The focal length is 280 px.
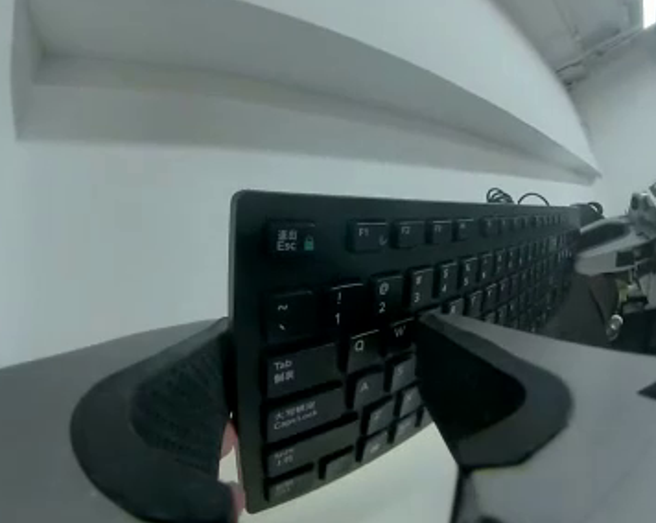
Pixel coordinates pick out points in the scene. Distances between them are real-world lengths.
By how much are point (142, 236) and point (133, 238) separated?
1.2cm

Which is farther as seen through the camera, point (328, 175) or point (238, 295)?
point (328, 175)

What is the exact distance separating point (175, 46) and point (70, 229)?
303mm

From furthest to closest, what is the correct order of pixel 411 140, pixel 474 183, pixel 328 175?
pixel 474 183
pixel 411 140
pixel 328 175

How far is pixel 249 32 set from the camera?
309mm

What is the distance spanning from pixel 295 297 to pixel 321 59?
46.9 centimetres

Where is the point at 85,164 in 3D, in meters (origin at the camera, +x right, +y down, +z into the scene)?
(-0.325, -0.108, 0.286)

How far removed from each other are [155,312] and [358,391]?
31.5cm

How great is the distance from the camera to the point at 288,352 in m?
0.102

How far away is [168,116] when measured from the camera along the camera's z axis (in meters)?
0.347

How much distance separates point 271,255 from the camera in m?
0.092

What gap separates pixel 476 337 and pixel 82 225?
41.3cm

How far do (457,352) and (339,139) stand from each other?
0.513 metres

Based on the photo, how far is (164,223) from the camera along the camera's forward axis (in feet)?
1.135

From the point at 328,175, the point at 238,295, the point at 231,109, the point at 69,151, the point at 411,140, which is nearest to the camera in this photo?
the point at 238,295

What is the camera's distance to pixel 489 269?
14.5 cm

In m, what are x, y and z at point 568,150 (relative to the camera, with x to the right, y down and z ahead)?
(1.478, -0.581, 1.284)

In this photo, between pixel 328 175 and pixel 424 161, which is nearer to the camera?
pixel 328 175

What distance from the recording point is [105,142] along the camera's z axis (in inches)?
11.78

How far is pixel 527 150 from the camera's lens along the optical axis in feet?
3.842

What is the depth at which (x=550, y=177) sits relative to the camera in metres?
1.434

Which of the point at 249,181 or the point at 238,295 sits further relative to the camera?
the point at 249,181

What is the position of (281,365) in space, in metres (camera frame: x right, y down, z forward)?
(-0.017, 0.038, 0.102)
